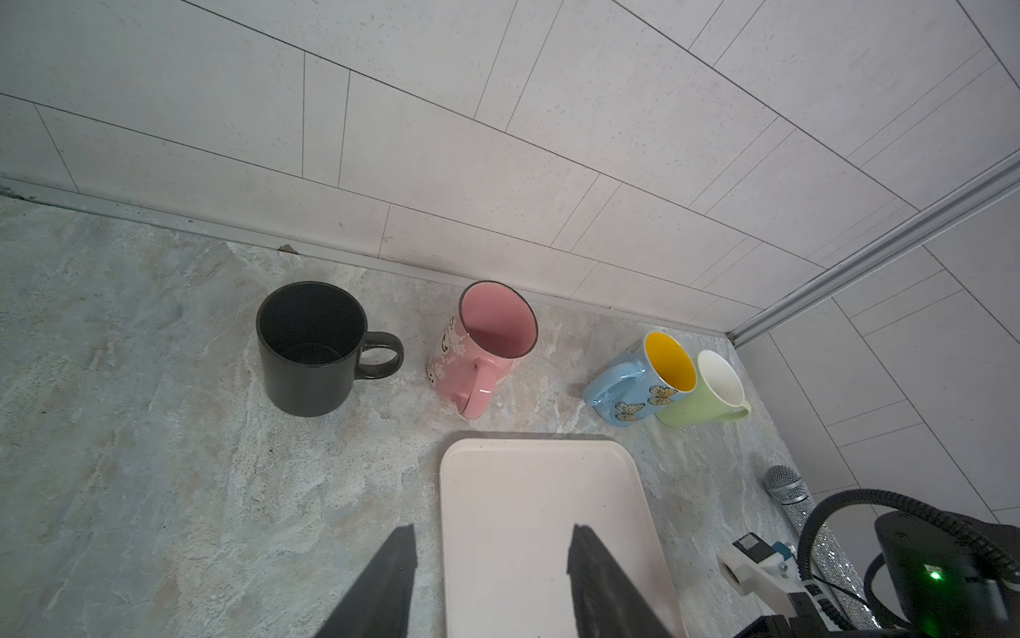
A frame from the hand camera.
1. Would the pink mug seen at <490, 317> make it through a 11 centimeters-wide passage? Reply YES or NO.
YES
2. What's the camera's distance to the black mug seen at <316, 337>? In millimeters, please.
357 millimeters
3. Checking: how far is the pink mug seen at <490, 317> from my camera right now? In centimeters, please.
39.7 centimeters
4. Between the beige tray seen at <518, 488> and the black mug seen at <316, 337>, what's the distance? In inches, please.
10.1 inches
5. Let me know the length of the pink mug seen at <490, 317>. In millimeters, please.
133 millimeters
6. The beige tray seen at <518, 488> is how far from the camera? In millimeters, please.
388 millimeters
